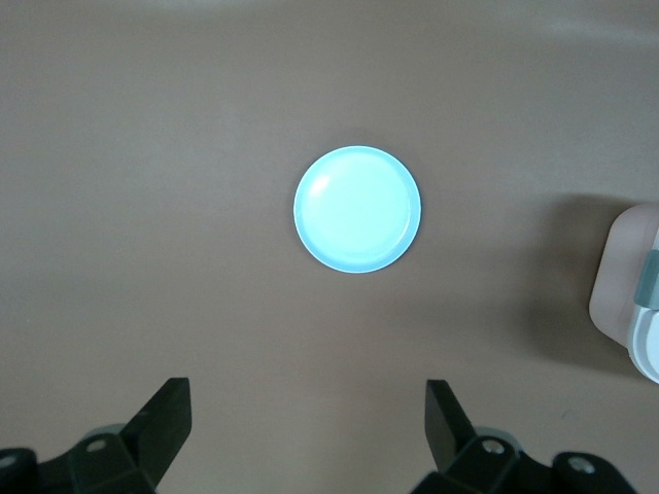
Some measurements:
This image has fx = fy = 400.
Input: Let's figure out how wide the light blue plate at [357, 201] is.
Output: 186 millimetres
